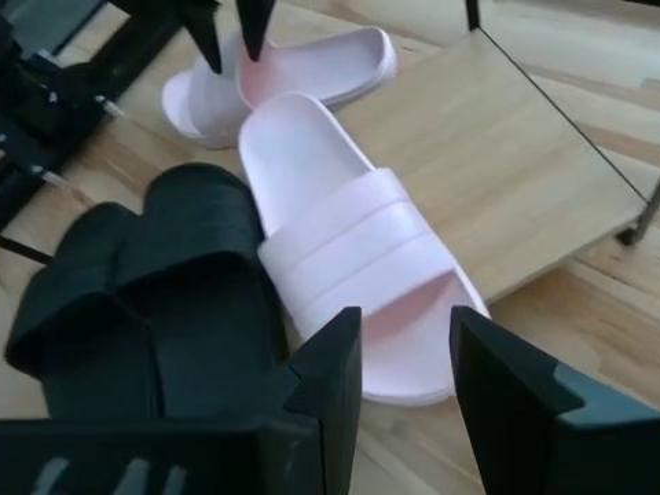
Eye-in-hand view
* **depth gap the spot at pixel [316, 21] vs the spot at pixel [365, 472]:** 204 mm
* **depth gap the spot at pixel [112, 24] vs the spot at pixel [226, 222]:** 345 mm
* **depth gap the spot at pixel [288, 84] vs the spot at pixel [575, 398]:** 371 mm
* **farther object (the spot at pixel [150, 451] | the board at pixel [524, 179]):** the board at pixel [524, 179]
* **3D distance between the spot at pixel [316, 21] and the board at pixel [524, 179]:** 329 mm
